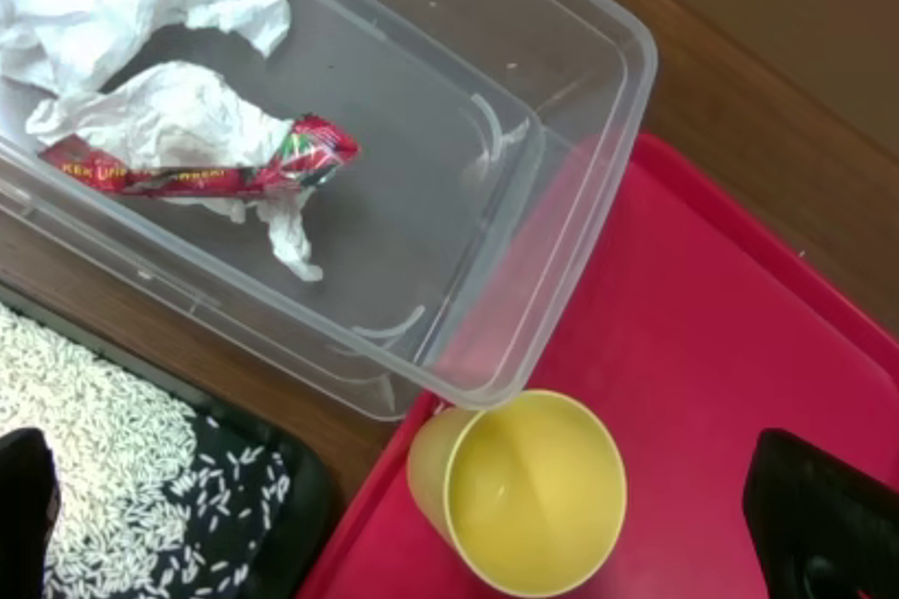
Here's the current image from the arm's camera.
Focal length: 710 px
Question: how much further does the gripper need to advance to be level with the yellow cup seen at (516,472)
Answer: 17.1 centimeters

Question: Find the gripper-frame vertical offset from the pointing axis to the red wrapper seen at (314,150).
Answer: 3.6 centimeters down

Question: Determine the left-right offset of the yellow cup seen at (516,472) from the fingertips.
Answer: 5.1 centimeters right

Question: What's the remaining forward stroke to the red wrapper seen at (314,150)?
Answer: 21.3 centimeters

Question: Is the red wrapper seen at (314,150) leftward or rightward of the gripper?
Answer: left

